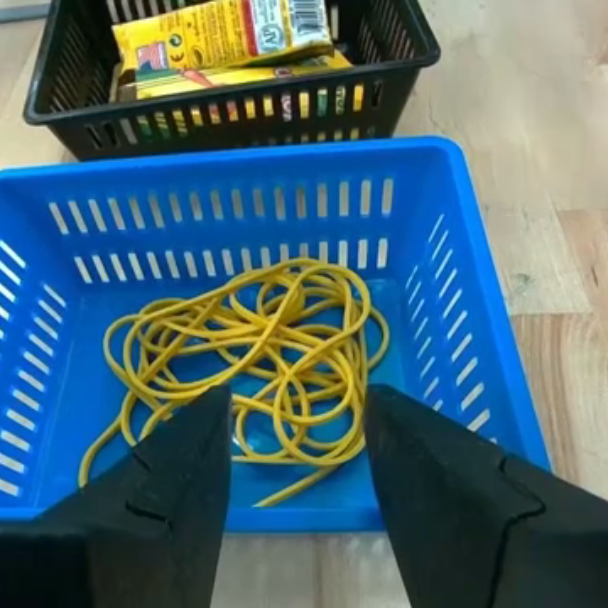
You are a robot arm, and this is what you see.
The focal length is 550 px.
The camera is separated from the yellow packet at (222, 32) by 9.0 in.
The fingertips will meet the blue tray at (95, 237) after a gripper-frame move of 2.6 in to the left, 0.5 in up and 3.8 in forward.
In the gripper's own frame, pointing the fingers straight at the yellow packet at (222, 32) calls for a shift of 0.9 in to the left and 3.4 in up.
